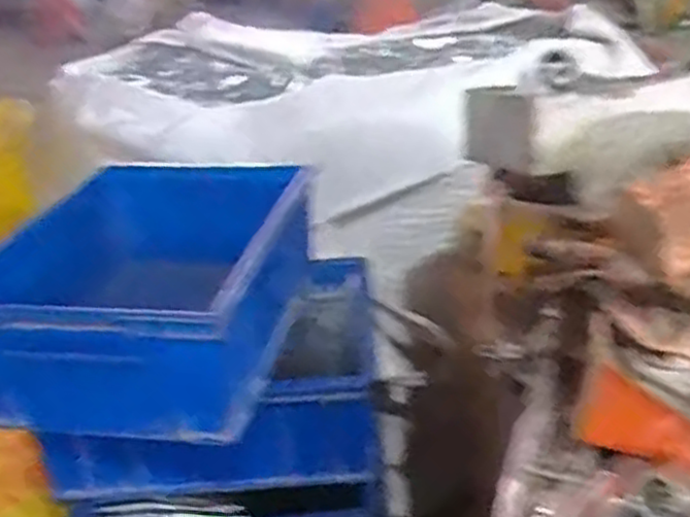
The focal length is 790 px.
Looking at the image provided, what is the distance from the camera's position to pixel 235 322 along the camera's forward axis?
685 millimetres

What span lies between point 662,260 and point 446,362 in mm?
654

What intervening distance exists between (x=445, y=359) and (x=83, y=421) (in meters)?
0.55

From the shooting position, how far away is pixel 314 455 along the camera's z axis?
777mm

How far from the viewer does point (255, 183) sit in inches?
34.63

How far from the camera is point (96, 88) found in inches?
47.89

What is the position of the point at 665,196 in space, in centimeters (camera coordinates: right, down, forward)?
(19.0, -3.7, 46.6)

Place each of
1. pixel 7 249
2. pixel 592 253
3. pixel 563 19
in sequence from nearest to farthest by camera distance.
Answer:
pixel 592 253, pixel 7 249, pixel 563 19

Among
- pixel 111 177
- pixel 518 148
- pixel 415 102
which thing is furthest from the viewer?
pixel 415 102

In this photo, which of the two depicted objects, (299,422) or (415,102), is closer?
(299,422)

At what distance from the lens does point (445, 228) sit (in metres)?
1.06

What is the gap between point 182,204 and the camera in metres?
0.86

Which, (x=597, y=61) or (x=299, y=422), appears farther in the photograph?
(x=597, y=61)

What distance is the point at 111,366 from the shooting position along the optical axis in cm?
64.2

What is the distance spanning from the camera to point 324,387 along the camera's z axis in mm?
740

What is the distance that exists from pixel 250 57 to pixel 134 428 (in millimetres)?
1020

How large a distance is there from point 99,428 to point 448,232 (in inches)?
21.53

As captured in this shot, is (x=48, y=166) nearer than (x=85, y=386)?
No

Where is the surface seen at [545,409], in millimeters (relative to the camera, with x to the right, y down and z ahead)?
(139, 105, 547)

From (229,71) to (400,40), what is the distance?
36.7 cm

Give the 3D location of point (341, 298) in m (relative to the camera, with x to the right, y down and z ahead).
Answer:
(-0.004, 0.047, 0.937)

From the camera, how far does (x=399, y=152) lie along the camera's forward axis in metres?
1.00
